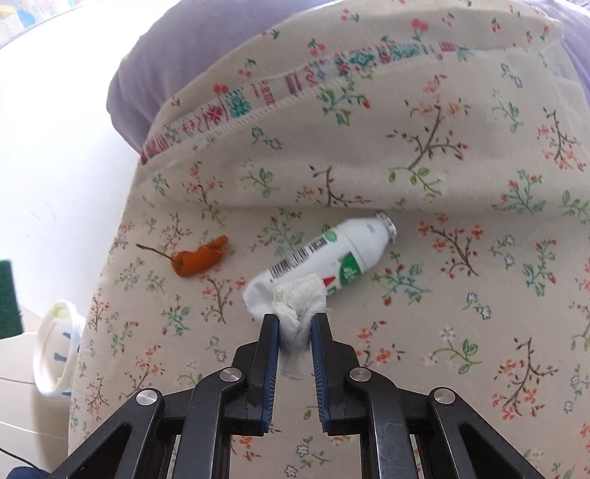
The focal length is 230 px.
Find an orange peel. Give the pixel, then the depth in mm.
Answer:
(201, 258), 216 mm

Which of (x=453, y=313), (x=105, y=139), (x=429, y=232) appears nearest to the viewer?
(x=453, y=313)

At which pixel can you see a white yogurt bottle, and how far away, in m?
(332, 258), 0.163 m

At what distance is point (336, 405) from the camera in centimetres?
6.0

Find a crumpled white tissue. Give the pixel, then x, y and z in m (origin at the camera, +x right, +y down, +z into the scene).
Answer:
(299, 302), at (0.001, 0.029, 0.118)

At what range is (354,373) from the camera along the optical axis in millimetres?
70

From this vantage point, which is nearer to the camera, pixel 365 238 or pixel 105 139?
pixel 365 238

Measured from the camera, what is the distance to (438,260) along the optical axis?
162 mm

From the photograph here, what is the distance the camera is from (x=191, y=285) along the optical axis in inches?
9.26

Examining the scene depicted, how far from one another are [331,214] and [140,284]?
0.813 ft

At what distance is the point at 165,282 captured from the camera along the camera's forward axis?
25.3 centimetres

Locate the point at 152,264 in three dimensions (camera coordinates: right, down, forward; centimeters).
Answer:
(-18.4, 2.8, 27.9)

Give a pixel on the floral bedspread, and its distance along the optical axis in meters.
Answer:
(479, 332), 0.125 meters

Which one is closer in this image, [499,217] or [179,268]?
[499,217]

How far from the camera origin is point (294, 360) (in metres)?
0.114

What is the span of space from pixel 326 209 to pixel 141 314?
0.781 ft

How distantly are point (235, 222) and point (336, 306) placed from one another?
140 millimetres

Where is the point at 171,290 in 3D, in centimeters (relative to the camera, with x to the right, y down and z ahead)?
(-13.6, 5.3, 24.2)

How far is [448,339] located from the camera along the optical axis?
0.132 m

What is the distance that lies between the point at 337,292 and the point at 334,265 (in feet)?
0.092

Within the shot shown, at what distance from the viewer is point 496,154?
0.427 feet
